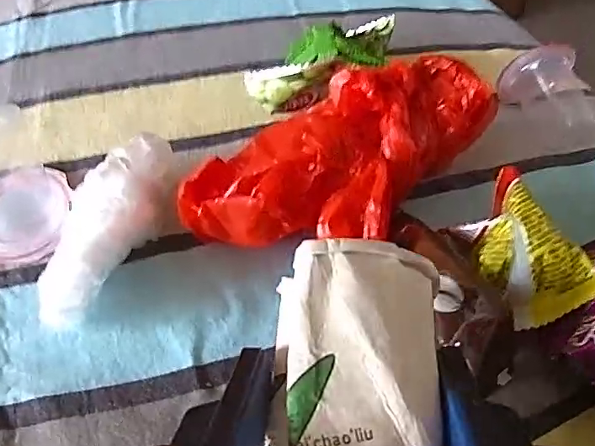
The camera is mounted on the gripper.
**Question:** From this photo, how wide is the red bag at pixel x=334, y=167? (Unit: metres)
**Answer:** 0.046

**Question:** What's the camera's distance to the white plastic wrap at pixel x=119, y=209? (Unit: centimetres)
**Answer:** 15.0

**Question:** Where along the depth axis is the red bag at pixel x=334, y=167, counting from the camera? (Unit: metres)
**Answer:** 0.159

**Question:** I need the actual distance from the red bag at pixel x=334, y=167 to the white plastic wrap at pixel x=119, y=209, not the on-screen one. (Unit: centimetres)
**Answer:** 6.9

